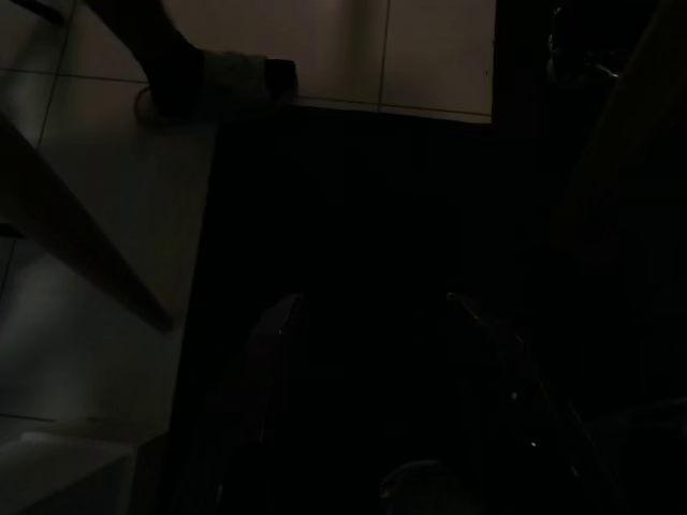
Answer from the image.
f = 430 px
Question: Let me know the depth of the bench leg @ (81,241). Use centimetres. A rough figure will do.
Answer: 38 cm.

Question: Compare the depth of the spot at (40,220) and the spot at (163,302); which is closer to the camera?
Answer: The spot at (40,220).

Question: What distance is the spot at (130,485) from the camera at in centimetres? A rough figure will do.
Answer: 55 cm.

